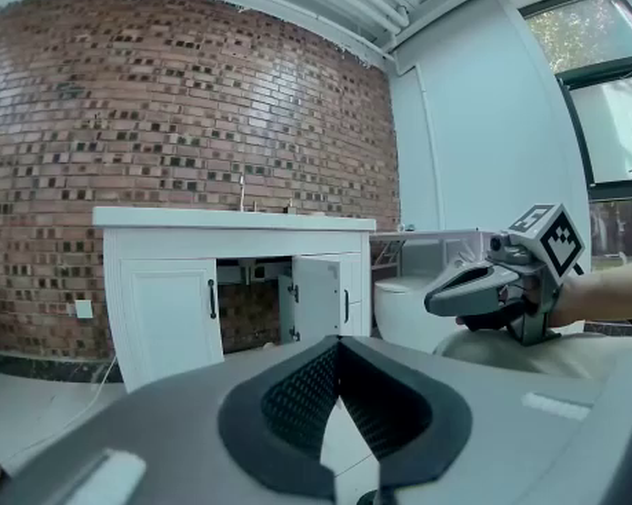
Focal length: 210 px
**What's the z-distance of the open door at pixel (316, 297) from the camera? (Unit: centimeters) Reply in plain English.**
The picture puts the open door at pixel (316, 297) at a depth of 63.2 centimetres.

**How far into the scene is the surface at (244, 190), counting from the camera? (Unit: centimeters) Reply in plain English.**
The surface at (244, 190) appears at a camera distance of 109.7 centimetres.

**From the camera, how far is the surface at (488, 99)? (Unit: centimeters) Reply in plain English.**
Seen from the camera, the surface at (488, 99) lies at a depth of 98.0 centimetres.

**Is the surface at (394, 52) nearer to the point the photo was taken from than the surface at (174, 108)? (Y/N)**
N

